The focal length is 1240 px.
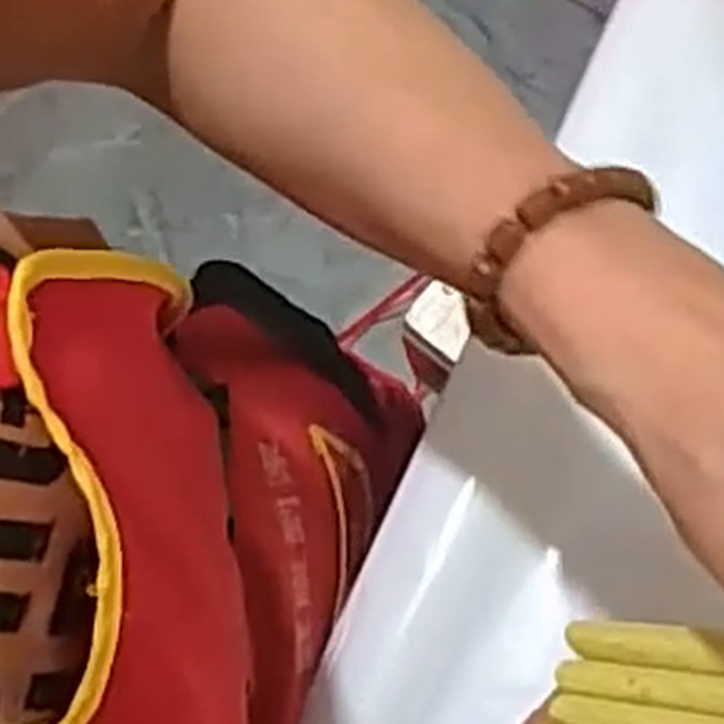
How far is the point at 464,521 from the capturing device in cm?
51.1

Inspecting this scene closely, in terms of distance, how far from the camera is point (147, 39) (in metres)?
0.315

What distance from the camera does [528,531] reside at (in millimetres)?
505

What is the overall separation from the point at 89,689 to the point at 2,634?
2.0cm

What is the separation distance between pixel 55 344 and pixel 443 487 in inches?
10.95

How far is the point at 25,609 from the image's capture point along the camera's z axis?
250mm

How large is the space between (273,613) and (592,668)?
0.169m

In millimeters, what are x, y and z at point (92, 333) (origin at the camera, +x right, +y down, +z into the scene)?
(-60, -7, 282)

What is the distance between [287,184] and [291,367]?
216 mm

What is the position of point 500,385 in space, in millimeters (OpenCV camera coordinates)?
(57, 9, 515)

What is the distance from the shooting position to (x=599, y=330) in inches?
10.15

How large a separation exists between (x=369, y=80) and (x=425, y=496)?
0.253 meters

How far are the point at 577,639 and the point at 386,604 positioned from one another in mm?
181

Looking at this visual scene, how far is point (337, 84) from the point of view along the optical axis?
0.299 meters

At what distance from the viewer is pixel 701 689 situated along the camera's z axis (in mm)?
294

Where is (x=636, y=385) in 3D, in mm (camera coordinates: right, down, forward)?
(56, 4, 250)

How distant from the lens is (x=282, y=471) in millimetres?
503

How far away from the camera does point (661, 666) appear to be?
1.009 feet
